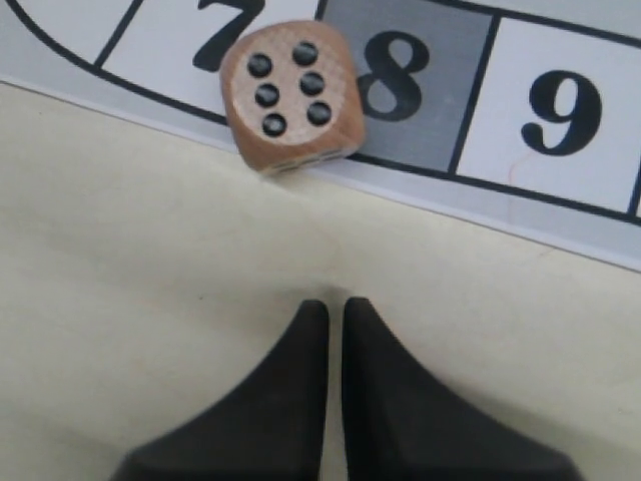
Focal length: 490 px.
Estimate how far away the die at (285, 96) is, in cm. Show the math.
Real size ≈ 3.0 cm
Opposite edges: (225, 112), (356, 78)
Size in pixels = √((356 - 225)² + (112 - 78)²) = 135 px
Depth = focal length · real size / size in pixels = 490 · 3.0 / 135 = 10.9 cm
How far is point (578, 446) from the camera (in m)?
0.127
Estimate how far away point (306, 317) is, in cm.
10.4
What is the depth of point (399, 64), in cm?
13.3
